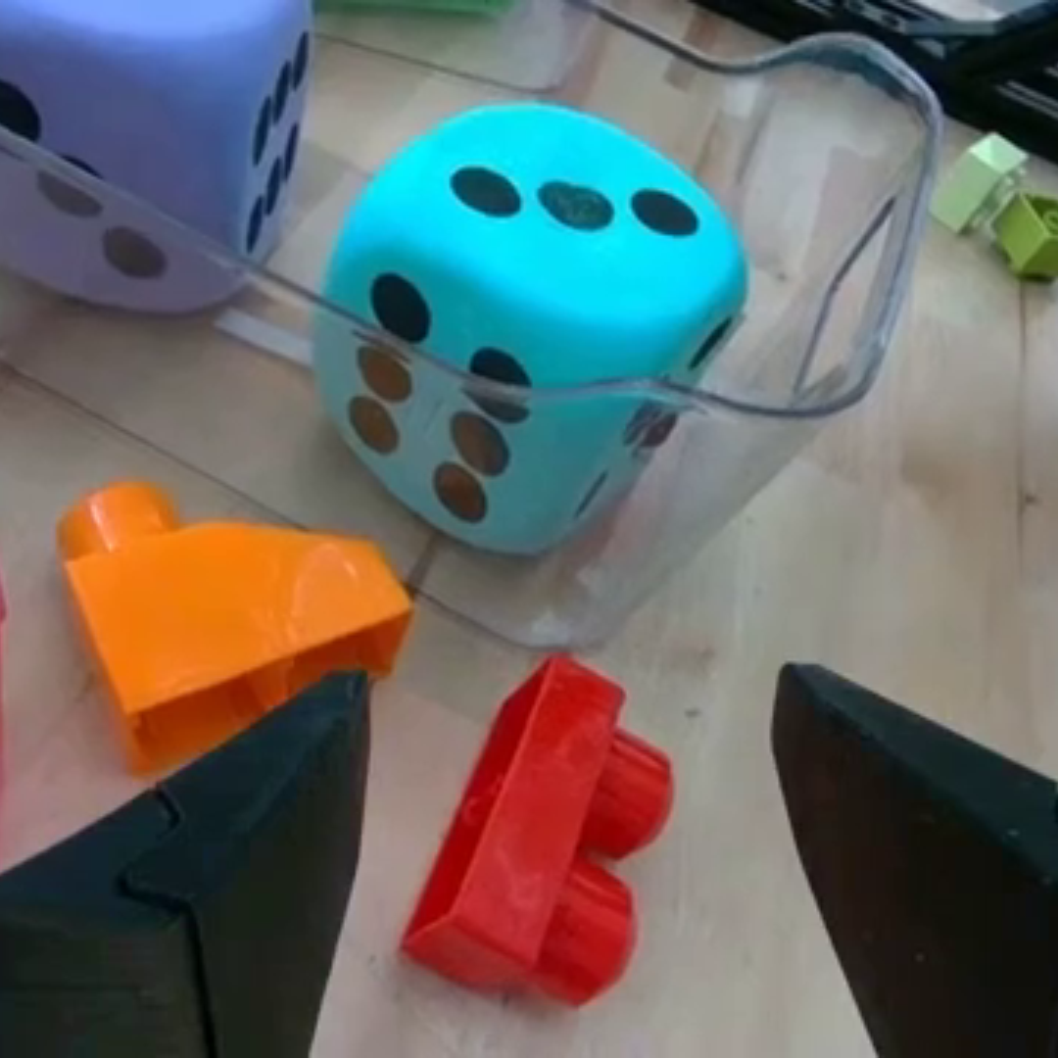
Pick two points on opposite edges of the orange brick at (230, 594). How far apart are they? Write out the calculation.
Physical span ≈ 6.3 cm
Opposite edges: (85, 648), (372, 543)
Span in pixels = √((372 - 85)² + (648 - 543)²) = 306 px
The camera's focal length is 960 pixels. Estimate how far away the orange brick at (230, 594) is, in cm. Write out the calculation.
Depth = focal length · physical span / span in pixels = 960 · 6.3 / 306 = 19.8 cm
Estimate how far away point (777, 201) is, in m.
0.400
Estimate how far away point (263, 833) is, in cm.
7.0
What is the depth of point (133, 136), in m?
0.222
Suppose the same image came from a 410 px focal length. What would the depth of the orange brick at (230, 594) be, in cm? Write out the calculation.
Depth = focal length · physical span / span in pixels = 410 · 6.3 / 306 = 8.4 cm
